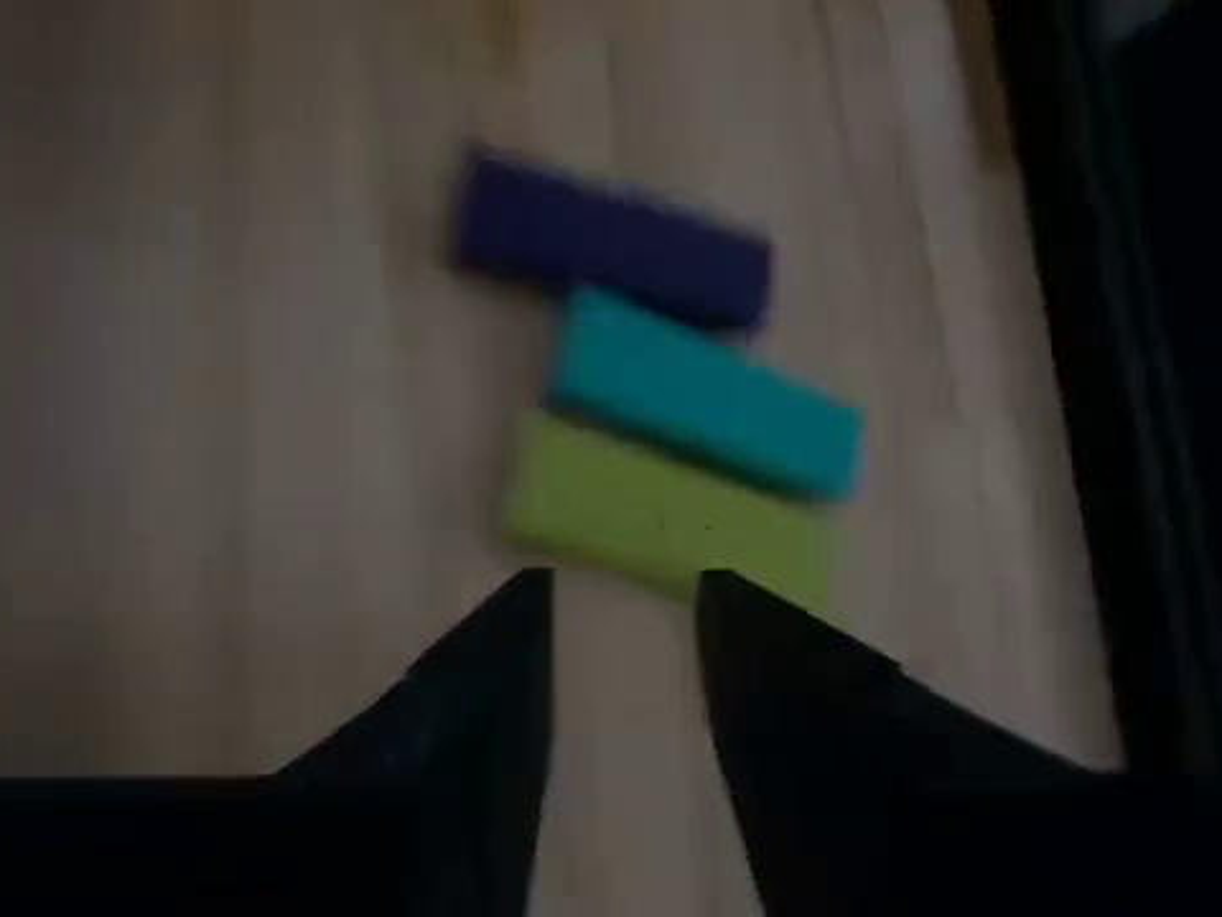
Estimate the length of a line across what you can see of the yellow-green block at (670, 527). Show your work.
True size: about 2.7 cm
Endpoints: (651, 584), (693, 466)
Size in pixels = sqrt((693 - 651)^2 + (584 - 466)^2) = 125 px
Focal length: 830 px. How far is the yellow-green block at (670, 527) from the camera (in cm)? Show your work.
Depth = focal length * true size / size in pixels = 830 * 2.7 / 125 = 17.9 cm
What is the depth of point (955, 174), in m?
0.237
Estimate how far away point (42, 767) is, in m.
0.143
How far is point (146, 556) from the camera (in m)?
0.153
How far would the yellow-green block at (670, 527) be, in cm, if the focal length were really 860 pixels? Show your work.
Depth = focal length * true size / size in pixels = 860 * 2.7 / 125 = 18.6 cm
